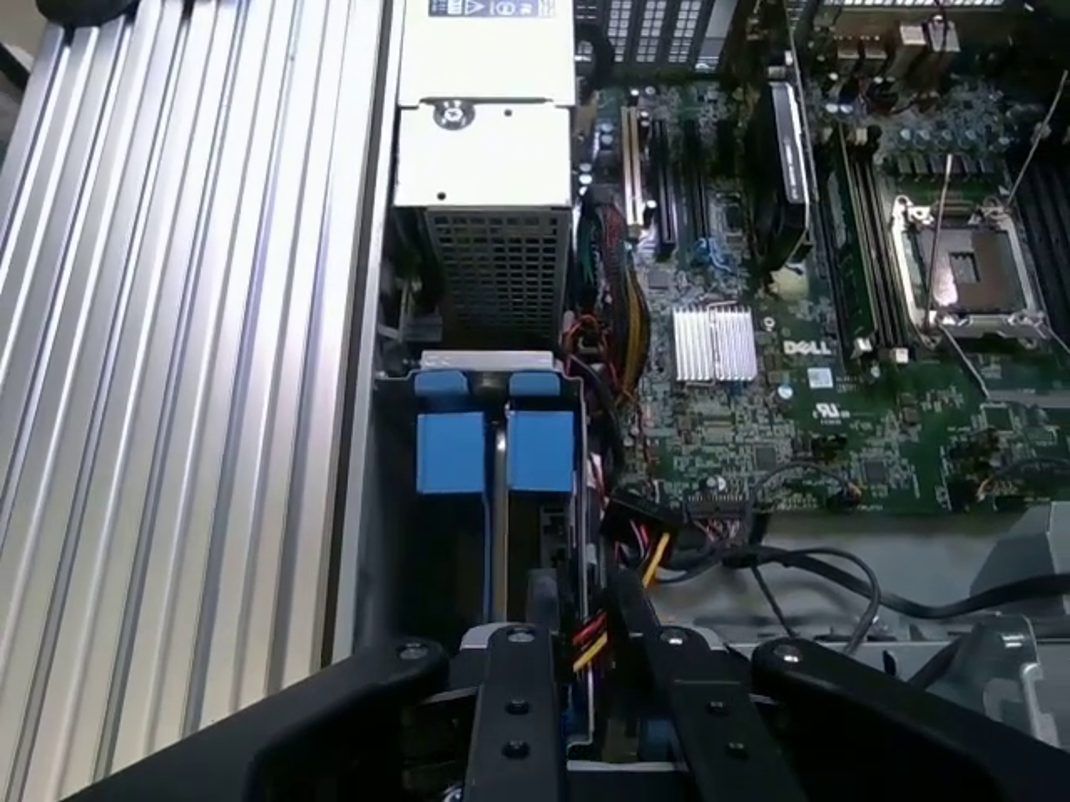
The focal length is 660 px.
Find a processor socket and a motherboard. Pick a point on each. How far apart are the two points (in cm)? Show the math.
Processor socket: pixel (982, 288), depth ≈ 38.6 cm
Motherboard: pixel (920, 421), depth ≈ 36.4 cm
Difference across the image ≈ 9.3 cm
Depth difference = 38.6 - 36.4 = 2.2 cm
Distance = √(difference across the image² + depth difference²) = √(9.3² + 2.2²) = 9.6 cm
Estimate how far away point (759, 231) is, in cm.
36.7
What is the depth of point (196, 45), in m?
0.47
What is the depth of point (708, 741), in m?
0.08
